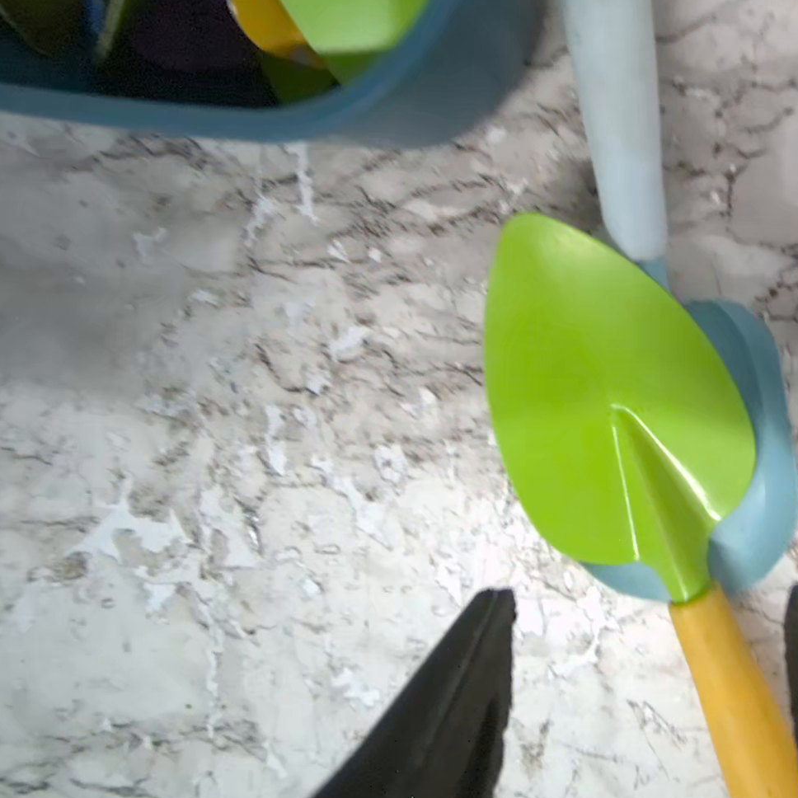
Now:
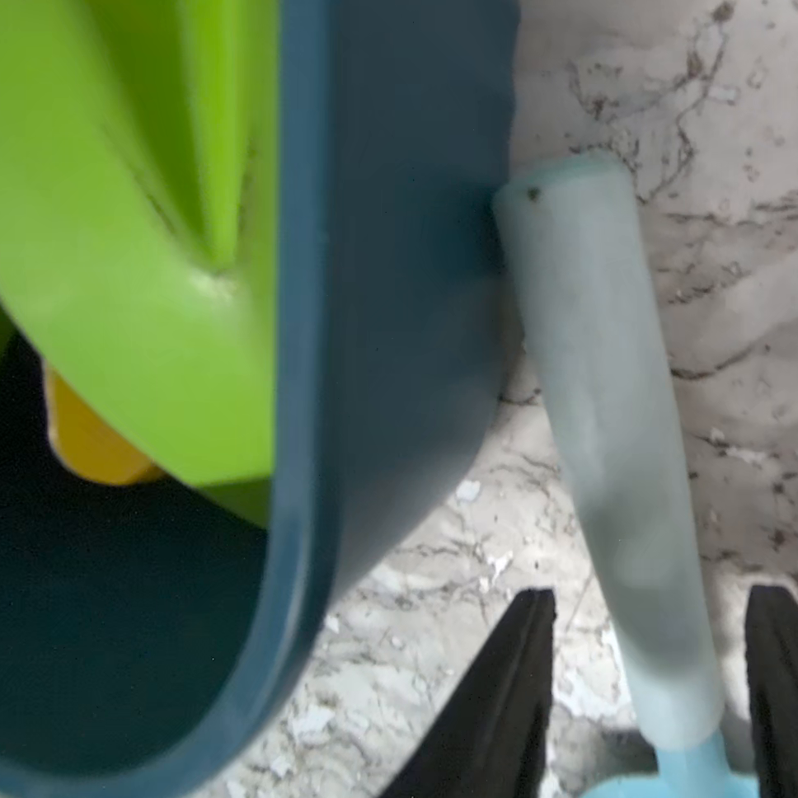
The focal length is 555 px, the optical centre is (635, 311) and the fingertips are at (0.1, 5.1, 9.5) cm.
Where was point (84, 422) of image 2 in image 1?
out of view
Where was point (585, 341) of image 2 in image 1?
out of view
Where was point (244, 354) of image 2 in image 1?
out of view
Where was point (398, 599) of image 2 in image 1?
[433, 228]
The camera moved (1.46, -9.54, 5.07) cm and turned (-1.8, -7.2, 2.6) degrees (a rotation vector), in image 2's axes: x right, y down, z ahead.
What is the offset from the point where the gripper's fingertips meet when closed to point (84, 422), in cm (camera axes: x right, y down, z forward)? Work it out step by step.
In image 1: out of view, so can't triangulate
Depth ≈ 9.6 cm
Right of the camera = (x - centre x) * depth / focal length = (84 - 635) * 9.6 / 555 = -9.5 cm
Down from the camera = (y - centre y) * depth / focal length = (422 - 311) * 9.6 / 555 = 1.9 cm
From the fingertips = (right, down, depth) - fingertips = (-9.5, 1.9, 9.6) - (0.1, 5.1, 9.5) = (-9.6, -3.2, 0.1) cm
Would closing now pinch that exact spot? no
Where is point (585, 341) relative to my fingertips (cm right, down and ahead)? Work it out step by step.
In image 1: out of view, so can't triangulate
Depth ≈ 9.1 cm
Right of the camera = (x - centre x) * depth / focal length = (585 - 635) * 9.1 / 555 = -0.8 cm
Down from the camera = (y - centre y) * depth / focal length = (341 - 311) * 9.1 / 555 = 0.5 cm
From the fingertips = (right, down, depth) - fingertips = (-0.8, 0.5, 9.1) - (0.1, 5.1, 9.5) = (-0.9, -4.6, -0.4) cm
Would closing now pinch that exact spot? no
